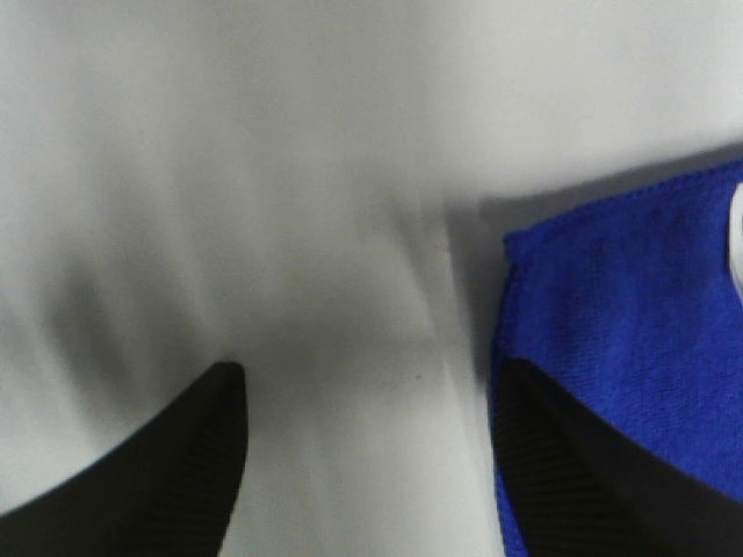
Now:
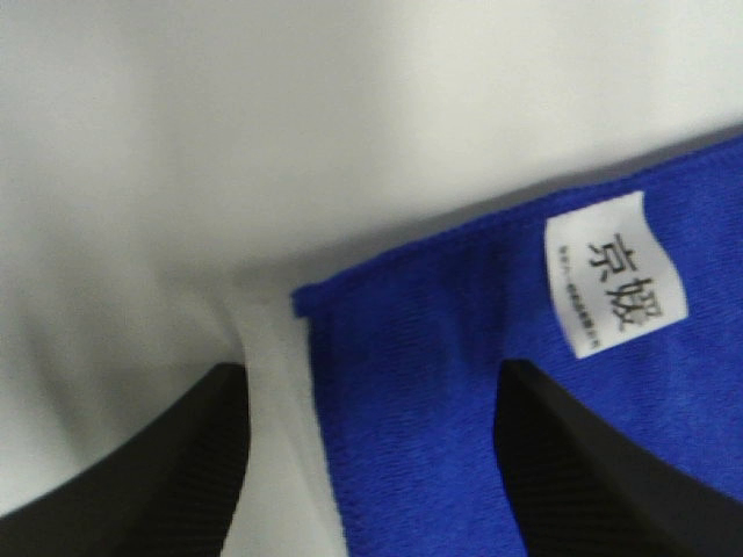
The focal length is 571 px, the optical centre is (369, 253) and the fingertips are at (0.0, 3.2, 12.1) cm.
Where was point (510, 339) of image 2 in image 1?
[680, 305]
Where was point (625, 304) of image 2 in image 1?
out of view
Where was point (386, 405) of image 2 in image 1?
[549, 361]
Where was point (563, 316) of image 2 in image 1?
[736, 284]
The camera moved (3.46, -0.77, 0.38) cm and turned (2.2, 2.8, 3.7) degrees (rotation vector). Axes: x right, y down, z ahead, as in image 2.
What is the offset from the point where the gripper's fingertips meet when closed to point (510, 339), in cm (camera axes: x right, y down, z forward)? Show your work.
In image 1: (680, 305)
Lens distortion: small
Without the rotation = (680, 305) rotated by (-2.2, -2.8, -3.7) degrees = (649, 307)
Disparity in x = 649 - 510 = 139 px
Pixels from centre = 649 - 369 = 280 px
Depth = (focal length * move right - pixels from centre * move ahead) / disparity = (571 * 3.46 - 280 * 0.38) / 139 = (1975.66 - 106.4) / 139 = 1869.26 / 139 = 13.4 cm
Right of the camera = (x - centre x) * depth / focal length = (510 - 369) * 13.4 / 571 = 3.3 cm
Down from the camera = (y - centre y) * depth / focal length = (339 - 253) * 13.4 / 571 = 2.0 cm
Offset = (right, down, depth) - fingertips = (3.3, 2.0, 13.4) - (0.0, 3.2, 12.1) = (3.3, -1.2, 1.3) cm
Between the fingers? no
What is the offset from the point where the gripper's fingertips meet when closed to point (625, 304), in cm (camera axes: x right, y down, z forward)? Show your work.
In image 1: out of view, so can't triangulate
Estimated depth: about 12.9 cm
Right of the camera = (x - centre x) * depth / focal length = (625 - 369) * 12.9 / 571 = 5.8 cm
Down from the camera = (y - centre y) * depth / focal length = (304 - 253) * 12.9 / 571 = 1.2 cm
Offset = (right, down, depth) - fingertips = (5.8, 1.2, 12.9) - (0.0, 3.2, 12.1) = (5.8, -2.0, 0.8) cm
Between the fingers? no
